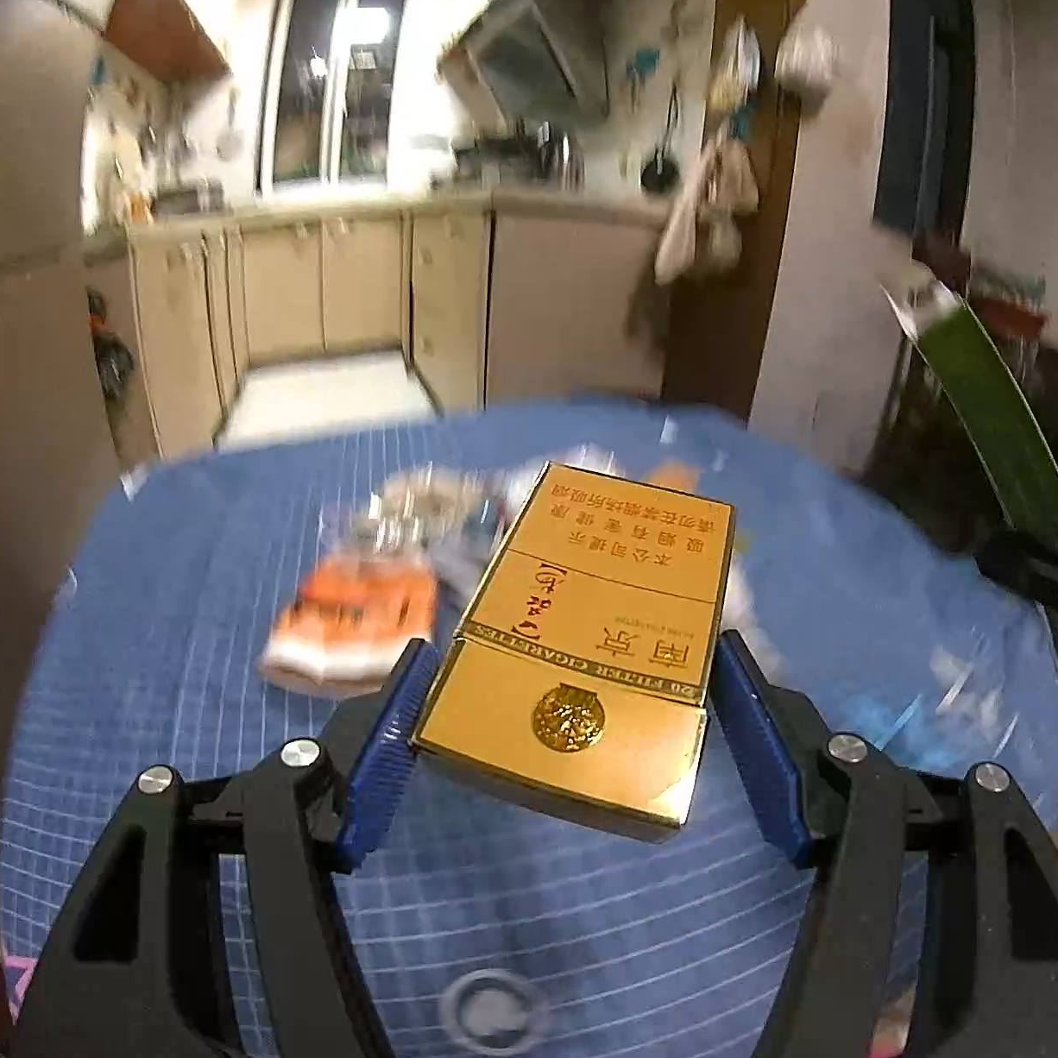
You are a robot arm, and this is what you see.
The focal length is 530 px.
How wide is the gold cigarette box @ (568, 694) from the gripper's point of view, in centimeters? approx. 5.5 centimeters
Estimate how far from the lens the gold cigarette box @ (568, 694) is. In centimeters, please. approx. 10.2 centimeters
